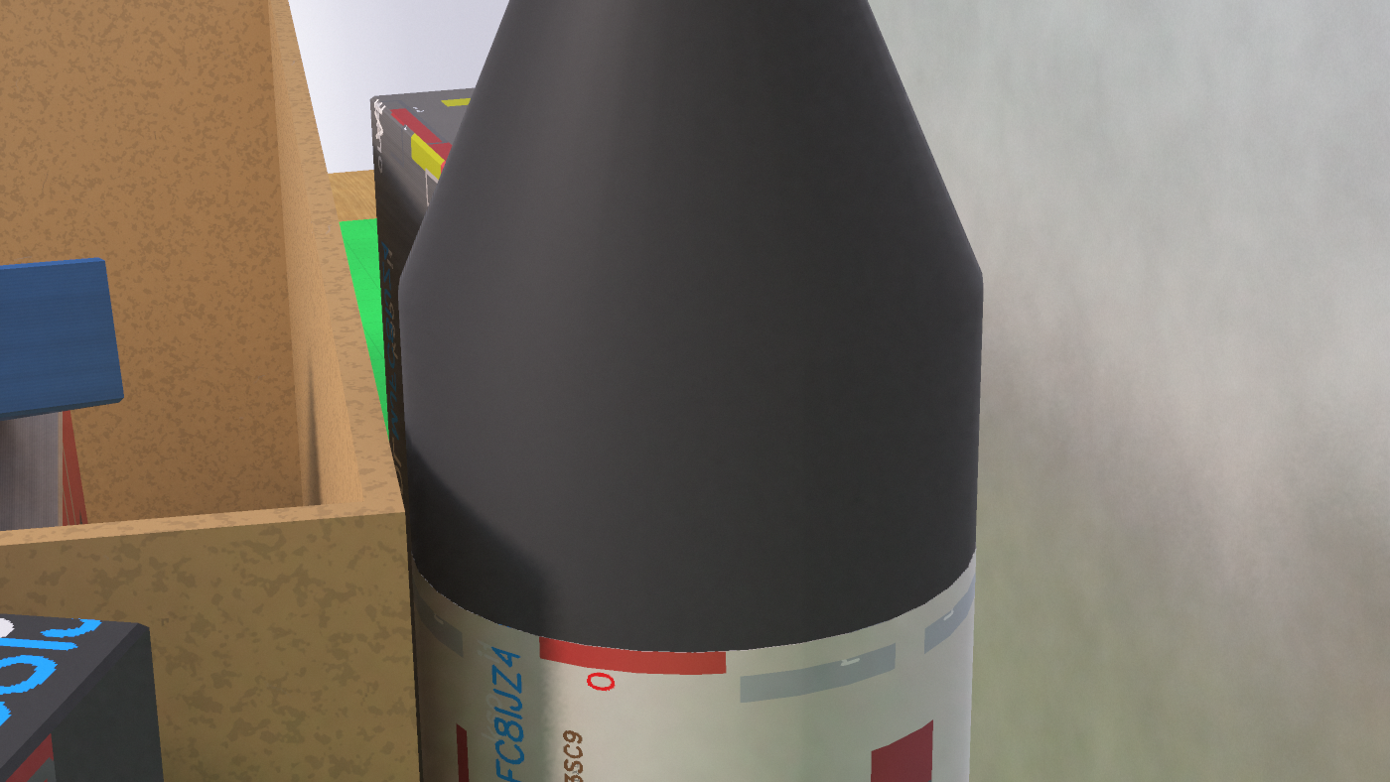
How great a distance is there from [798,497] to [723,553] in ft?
0.036

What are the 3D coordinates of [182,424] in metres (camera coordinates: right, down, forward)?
(-0.146, 0.009, 0.677)

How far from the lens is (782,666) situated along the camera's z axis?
28.8cm

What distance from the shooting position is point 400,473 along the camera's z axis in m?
0.501

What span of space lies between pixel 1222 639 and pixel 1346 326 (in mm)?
133

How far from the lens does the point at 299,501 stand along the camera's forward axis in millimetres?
691

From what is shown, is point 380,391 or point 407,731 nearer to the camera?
point 407,731

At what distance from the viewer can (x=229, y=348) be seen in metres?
0.673

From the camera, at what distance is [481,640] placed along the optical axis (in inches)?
11.69

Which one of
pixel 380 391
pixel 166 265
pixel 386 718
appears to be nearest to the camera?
pixel 386 718

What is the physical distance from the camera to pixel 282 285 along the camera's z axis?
2.197 ft

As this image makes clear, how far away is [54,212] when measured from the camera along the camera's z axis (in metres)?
0.651

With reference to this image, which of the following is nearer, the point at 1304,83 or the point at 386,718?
the point at 386,718

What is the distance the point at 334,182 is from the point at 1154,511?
4.262m

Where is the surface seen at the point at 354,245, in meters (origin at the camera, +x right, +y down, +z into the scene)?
(-0.146, -0.062, 1.018)

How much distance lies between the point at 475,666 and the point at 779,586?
4.2cm

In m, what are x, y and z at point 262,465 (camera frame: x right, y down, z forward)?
(-0.125, 0.022, 0.686)

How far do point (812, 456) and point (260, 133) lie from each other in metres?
0.405

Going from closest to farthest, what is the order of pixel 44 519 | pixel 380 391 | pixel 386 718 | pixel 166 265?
pixel 386 718, pixel 44 519, pixel 166 265, pixel 380 391

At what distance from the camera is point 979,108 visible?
893mm

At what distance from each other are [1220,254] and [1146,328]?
5.8 cm

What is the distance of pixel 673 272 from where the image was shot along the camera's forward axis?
0.900 feet
